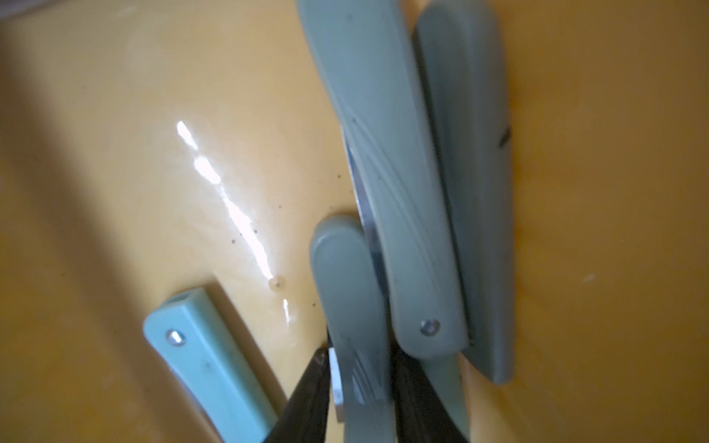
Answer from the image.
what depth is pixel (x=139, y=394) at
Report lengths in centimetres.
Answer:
9.0 cm, roughly.
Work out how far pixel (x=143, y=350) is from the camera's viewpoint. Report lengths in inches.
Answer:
Depth: 3.5 in.
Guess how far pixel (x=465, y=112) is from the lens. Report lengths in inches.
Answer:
2.4 in.
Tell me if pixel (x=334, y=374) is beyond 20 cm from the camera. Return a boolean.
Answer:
false
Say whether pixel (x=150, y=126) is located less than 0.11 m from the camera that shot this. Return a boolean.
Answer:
true
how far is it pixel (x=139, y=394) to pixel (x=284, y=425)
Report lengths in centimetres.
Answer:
roughly 6.9 cm
